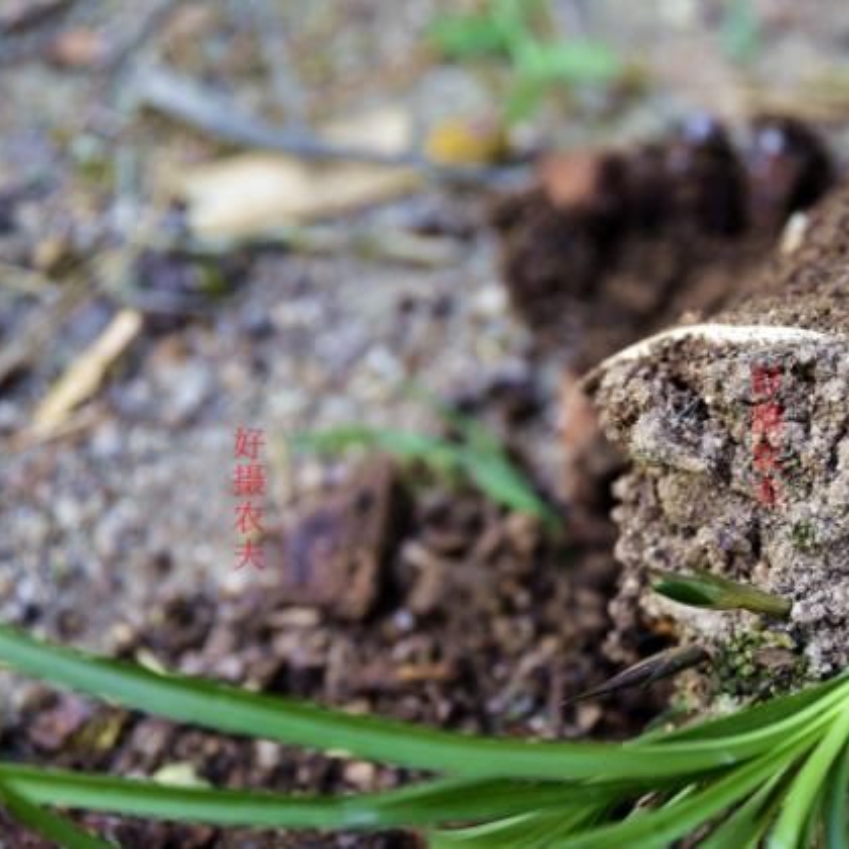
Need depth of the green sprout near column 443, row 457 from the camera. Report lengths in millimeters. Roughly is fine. 355 millimeters.
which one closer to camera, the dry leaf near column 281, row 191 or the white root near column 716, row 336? The white root.
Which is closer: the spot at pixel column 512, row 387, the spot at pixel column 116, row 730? The spot at pixel column 116, row 730.
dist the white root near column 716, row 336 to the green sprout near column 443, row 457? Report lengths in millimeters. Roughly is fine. 85 millimeters.
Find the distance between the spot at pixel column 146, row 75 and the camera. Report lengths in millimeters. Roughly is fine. 421 millimeters.
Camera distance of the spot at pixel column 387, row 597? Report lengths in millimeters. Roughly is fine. 337 millimeters.
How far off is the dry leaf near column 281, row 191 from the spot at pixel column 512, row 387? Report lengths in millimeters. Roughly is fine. 67 millimeters.
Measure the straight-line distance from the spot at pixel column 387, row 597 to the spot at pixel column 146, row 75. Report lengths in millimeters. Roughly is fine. 140 millimeters.
